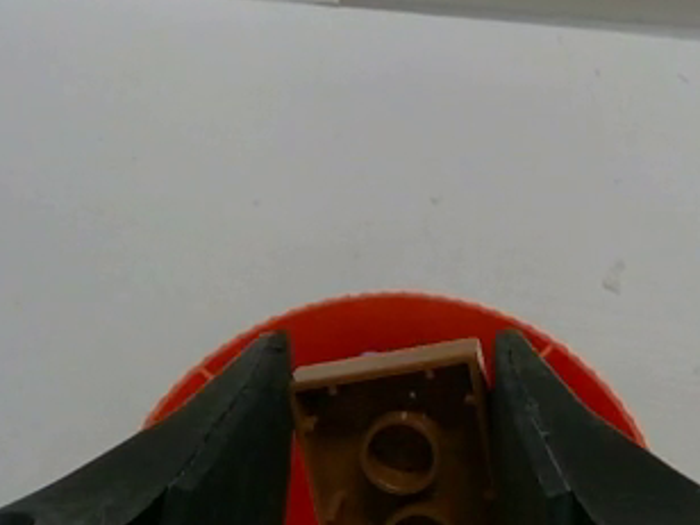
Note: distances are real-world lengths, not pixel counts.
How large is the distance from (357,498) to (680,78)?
1.260 feet

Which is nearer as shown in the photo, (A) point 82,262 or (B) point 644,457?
(B) point 644,457

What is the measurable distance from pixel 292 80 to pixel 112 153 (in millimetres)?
102

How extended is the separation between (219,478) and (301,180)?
1.168ft

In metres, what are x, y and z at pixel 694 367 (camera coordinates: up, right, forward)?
(-0.042, 0.139, 0.352)

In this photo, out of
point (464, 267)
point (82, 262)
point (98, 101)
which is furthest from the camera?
point (98, 101)

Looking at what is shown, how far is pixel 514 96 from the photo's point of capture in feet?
1.531

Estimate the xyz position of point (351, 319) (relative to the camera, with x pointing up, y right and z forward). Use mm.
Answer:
(-18, 1, 282)

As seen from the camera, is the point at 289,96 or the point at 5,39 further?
the point at 5,39

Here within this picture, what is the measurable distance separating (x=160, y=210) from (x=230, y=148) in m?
0.050

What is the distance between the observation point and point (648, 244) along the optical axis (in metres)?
0.394

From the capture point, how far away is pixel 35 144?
0.483 metres

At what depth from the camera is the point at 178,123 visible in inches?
18.96

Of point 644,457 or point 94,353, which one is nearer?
point 644,457

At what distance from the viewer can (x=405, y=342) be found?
28.1 cm

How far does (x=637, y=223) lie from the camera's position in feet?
1.320

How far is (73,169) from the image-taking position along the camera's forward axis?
46.8 cm

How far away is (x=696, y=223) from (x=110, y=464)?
14.02 inches

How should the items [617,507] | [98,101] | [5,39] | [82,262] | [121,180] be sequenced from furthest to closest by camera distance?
[5,39]
[98,101]
[121,180]
[82,262]
[617,507]

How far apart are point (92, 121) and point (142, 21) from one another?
0.291ft

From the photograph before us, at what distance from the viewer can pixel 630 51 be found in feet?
1.581

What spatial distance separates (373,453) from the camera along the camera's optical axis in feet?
0.482

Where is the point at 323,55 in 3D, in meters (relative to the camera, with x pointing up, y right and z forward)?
(0.116, -0.014, 0.506)
